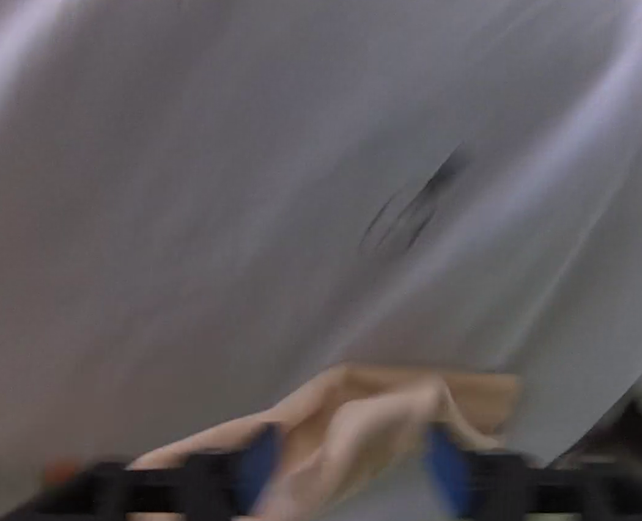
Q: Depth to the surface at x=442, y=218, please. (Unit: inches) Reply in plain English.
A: Looking through the camera, the surface at x=442, y=218 is about 9 inches away.
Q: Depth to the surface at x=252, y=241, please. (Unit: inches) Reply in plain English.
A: Looking through the camera, the surface at x=252, y=241 is about 9 inches away.
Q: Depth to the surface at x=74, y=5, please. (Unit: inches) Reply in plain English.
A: Looking through the camera, the surface at x=74, y=5 is about 7 inches away.
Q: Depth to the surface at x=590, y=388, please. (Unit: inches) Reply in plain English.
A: Looking through the camera, the surface at x=590, y=388 is about 12 inches away.
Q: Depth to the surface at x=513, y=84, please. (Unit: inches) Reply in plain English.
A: Looking through the camera, the surface at x=513, y=84 is about 8 inches away.
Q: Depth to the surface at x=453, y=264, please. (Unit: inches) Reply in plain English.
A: Looking through the camera, the surface at x=453, y=264 is about 9 inches away.
